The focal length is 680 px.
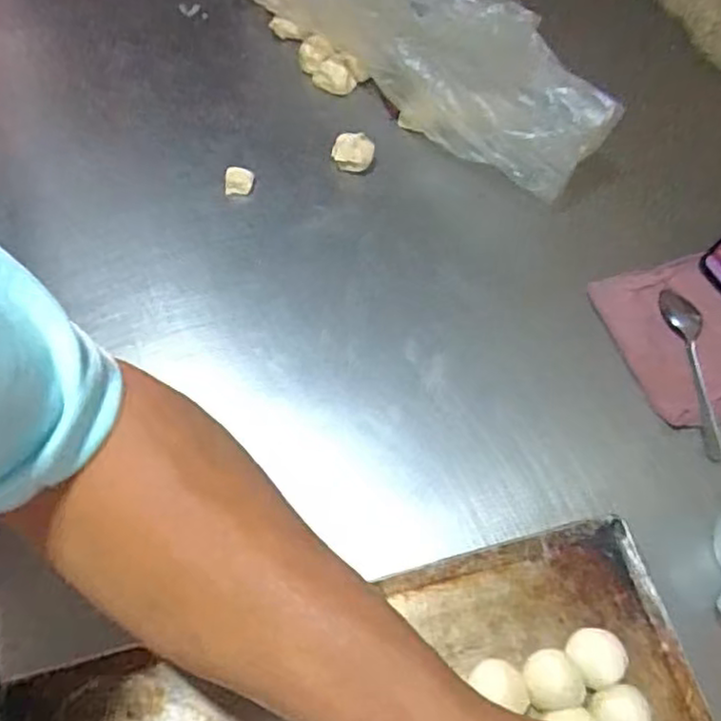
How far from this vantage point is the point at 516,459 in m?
0.562

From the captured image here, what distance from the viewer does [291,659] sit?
297 mm

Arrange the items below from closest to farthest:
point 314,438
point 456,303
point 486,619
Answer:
point 486,619 → point 314,438 → point 456,303

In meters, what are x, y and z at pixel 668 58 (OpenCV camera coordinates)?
(0.393, -0.386, 0.843)

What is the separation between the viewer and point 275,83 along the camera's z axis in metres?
0.791

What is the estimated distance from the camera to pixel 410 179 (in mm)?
696

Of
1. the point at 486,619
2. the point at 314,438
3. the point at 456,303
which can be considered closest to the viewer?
the point at 486,619

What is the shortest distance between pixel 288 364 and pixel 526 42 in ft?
1.366

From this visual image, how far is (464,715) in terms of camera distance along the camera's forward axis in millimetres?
293

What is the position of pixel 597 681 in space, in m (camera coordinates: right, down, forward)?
(0.160, 0.217, 0.455)

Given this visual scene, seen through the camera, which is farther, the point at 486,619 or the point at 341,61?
the point at 341,61

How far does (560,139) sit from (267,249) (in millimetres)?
298

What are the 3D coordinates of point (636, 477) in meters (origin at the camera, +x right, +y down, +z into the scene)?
(0.232, 0.097, 0.560)

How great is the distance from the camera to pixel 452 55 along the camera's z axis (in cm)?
73.2

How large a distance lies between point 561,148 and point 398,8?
0.727 feet

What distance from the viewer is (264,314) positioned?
62.0 centimetres

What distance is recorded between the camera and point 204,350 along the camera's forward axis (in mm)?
601

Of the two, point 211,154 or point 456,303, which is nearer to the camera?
point 456,303

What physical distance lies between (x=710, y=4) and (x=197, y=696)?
0.914m

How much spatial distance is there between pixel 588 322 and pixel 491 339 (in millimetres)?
93

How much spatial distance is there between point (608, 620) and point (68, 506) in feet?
1.247

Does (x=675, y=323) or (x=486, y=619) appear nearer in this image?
(x=486, y=619)

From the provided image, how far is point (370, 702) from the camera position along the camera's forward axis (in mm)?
293
